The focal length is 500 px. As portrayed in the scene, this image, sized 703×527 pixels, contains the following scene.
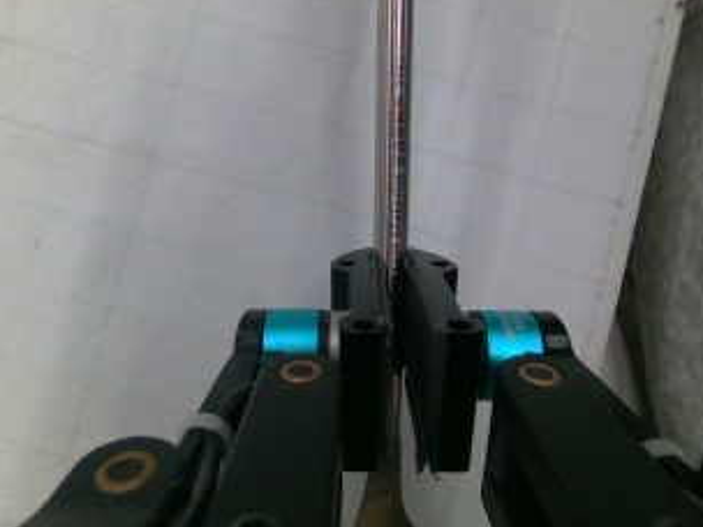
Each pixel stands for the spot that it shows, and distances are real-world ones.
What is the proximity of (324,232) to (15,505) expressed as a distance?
4.07 inches

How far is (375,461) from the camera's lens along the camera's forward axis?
0.260 feet

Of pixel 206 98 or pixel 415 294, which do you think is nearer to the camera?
pixel 415 294

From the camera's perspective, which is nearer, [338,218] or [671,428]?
[338,218]

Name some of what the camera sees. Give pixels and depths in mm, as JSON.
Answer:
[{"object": "thin metal shaft", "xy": [394, 130], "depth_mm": 95}]

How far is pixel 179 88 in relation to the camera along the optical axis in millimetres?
130

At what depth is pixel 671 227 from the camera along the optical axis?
17.5 cm

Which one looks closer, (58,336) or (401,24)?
(401,24)

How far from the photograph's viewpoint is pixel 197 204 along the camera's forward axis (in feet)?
0.419

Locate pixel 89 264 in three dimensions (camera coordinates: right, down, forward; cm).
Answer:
(-6.7, 0.0, 12.6)

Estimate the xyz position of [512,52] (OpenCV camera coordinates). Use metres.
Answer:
(0.042, -0.055, 0.132)

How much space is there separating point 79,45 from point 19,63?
0.054 ft

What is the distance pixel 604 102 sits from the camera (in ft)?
0.431

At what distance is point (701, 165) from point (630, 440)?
0.153m

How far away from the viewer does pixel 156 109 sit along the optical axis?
0.424 feet

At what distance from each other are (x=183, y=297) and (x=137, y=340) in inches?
0.63

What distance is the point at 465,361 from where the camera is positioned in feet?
0.241

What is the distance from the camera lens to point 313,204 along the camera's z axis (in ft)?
0.421
